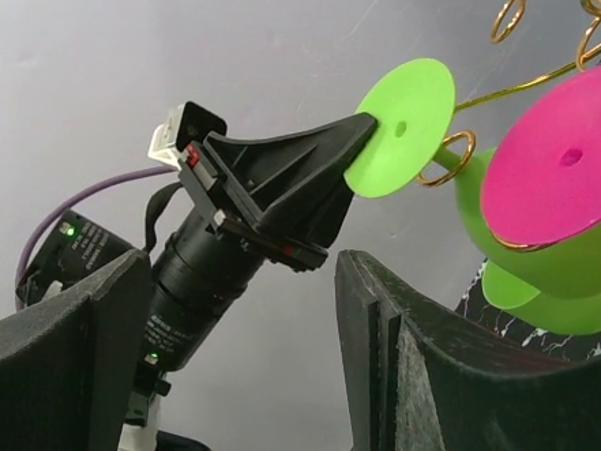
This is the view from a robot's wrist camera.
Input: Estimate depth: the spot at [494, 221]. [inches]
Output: The camera is 8.3 in from the spot at [494, 221].
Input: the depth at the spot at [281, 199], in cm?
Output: I'd estimate 28.2 cm.
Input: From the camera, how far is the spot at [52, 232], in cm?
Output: About 30.3 cm.
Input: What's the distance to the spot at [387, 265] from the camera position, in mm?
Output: Depth: 788 mm.
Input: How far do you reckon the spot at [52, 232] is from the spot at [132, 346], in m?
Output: Estimated: 0.206 m.
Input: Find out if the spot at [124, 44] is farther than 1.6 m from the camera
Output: no
